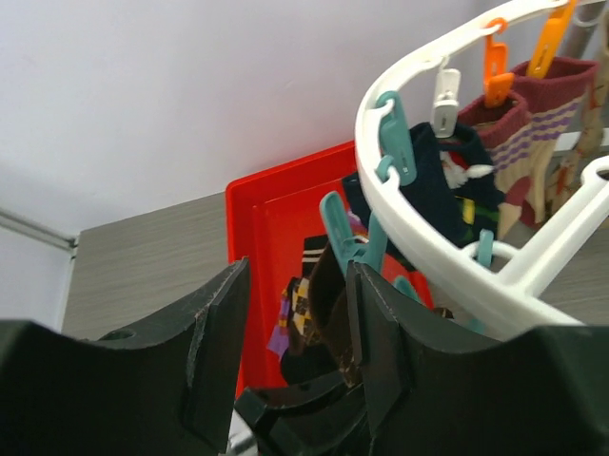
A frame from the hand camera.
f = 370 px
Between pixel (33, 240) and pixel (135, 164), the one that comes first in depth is pixel (135, 164).
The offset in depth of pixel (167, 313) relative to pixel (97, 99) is -44.8 centimetres.
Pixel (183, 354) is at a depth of 7.2 centimetres.
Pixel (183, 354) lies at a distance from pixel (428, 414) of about 4.6 centimetres.
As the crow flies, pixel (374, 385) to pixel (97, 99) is 58.9 centimetres.
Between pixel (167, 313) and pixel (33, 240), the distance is 95.5 centimetres.
